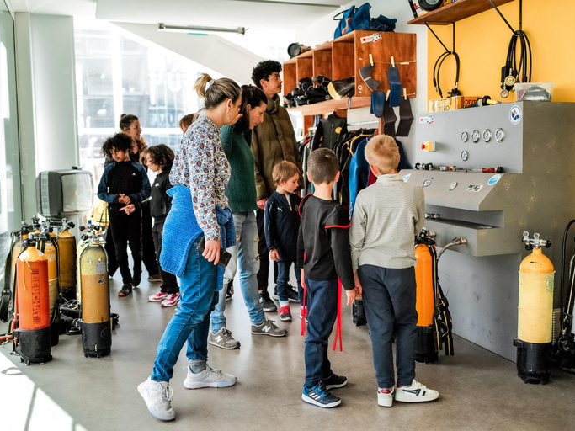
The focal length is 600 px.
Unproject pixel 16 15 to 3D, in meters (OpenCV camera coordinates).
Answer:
(-3.04, -2.24, 6.80)

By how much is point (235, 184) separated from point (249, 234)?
0.34 metres

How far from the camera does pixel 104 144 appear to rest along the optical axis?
517 cm

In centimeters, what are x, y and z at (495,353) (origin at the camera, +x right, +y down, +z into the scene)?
(125, 83, 357)

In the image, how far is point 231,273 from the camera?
378 cm

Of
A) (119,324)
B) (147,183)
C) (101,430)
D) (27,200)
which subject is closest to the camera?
(101,430)

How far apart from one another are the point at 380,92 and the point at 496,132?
5.33ft

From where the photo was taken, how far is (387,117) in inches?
196

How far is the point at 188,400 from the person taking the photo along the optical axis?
9.72 ft

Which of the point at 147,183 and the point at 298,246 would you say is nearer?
the point at 298,246

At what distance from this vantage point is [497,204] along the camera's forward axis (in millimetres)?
3199

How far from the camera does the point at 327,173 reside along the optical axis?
2838 mm

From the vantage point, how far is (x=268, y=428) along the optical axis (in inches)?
104

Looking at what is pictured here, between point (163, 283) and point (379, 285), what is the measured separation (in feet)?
8.86

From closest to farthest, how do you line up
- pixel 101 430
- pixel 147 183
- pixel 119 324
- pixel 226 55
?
pixel 101 430
pixel 119 324
pixel 147 183
pixel 226 55

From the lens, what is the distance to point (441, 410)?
9.14 ft

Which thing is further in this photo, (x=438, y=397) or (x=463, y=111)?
(x=463, y=111)

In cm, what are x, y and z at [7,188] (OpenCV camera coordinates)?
(-255, -24, 551)

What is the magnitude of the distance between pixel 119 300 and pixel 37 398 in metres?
2.06

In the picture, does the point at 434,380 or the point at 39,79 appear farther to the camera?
the point at 39,79

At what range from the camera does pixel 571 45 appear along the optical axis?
3.32 m

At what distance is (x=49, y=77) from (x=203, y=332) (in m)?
5.12

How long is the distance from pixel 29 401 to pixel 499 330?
2606mm
